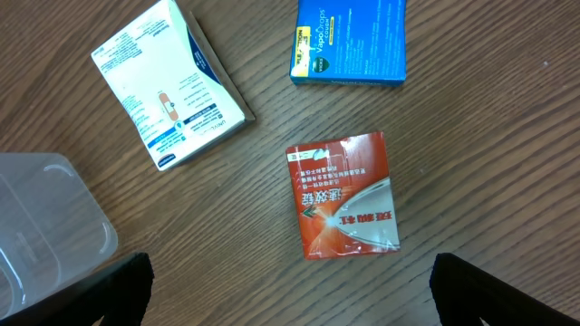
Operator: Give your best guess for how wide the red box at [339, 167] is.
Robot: A grasp on the red box at [339, 167] requires a jaw opening of about 0.069 meters.
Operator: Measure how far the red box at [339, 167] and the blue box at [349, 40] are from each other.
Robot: The 3D distance between the red box at [339, 167] and the blue box at [349, 40] comes to 0.090 meters.
